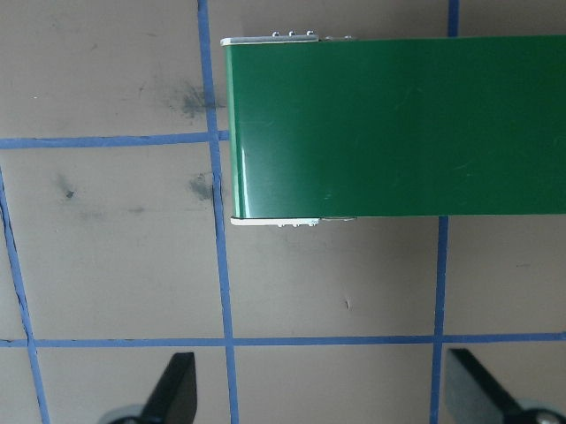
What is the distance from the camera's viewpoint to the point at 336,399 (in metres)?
0.489

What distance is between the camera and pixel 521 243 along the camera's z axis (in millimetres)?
438

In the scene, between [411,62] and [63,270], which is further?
[63,270]

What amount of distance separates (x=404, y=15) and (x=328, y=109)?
0.138 m

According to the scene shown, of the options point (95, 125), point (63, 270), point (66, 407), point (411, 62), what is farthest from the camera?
point (66, 407)

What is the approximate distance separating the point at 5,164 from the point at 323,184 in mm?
351

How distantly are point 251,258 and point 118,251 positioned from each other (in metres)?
0.151

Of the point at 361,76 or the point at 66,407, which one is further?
the point at 66,407

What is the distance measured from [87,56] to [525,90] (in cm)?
41.4

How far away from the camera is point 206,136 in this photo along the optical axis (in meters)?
0.429

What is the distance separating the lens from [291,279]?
1.505ft

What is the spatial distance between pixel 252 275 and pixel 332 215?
0.142 m

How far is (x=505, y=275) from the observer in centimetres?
44.7

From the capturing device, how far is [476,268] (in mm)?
447

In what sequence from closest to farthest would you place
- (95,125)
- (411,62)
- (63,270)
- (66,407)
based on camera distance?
(411,62) < (95,125) < (63,270) < (66,407)

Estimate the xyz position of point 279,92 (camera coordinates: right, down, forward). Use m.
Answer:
(-0.007, -0.100, 0.347)

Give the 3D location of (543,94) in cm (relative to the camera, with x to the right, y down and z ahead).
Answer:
(21.3, -9.6, 33.9)

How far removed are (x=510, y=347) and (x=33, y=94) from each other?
1.944ft

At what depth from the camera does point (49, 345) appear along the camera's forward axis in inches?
19.33

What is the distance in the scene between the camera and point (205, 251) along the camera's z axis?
45.6 cm

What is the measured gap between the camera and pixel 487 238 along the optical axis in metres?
0.438

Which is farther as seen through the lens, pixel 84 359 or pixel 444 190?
pixel 84 359

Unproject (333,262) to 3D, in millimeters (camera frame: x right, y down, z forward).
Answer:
(51, 59, 452)
